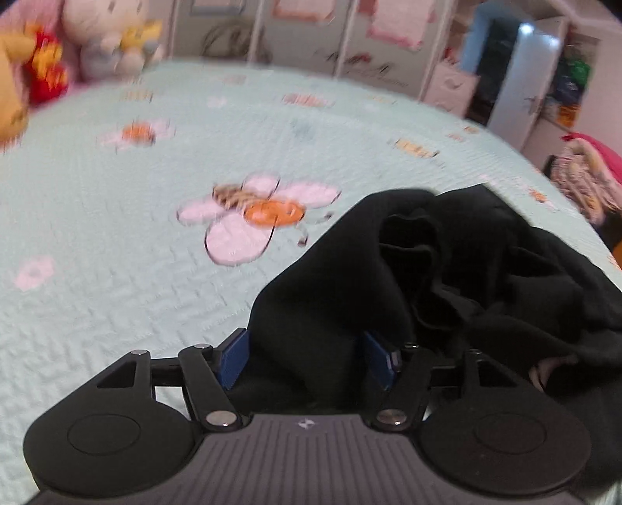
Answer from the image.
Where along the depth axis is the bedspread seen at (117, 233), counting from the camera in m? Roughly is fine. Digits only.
0.23
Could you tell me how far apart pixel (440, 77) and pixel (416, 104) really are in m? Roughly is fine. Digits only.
1.11
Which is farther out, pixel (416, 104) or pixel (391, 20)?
pixel (391, 20)
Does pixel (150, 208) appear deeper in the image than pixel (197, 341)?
yes
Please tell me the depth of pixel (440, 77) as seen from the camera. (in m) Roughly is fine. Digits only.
1.73
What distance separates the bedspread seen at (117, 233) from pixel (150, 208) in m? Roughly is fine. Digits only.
0.05
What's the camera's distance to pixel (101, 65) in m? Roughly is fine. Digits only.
0.69
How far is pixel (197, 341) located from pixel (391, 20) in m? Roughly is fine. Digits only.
2.33
